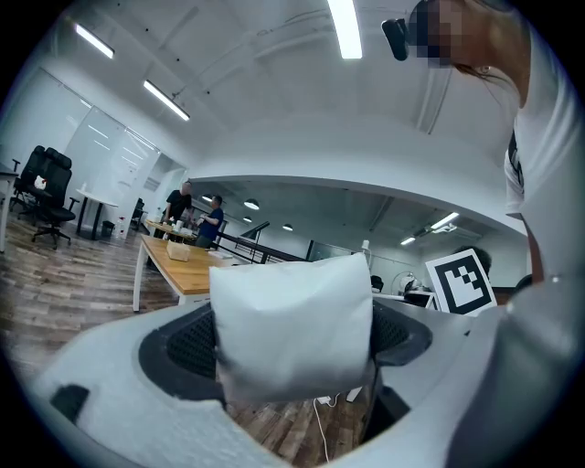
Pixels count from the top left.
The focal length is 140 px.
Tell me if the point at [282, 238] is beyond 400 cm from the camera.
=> Yes
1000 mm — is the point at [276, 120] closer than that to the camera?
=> No
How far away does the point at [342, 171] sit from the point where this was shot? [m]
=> About 1.775 m
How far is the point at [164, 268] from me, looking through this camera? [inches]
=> About 21.3 in
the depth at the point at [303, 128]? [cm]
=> About 225.5 cm
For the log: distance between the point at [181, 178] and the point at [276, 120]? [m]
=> About 3.077 m
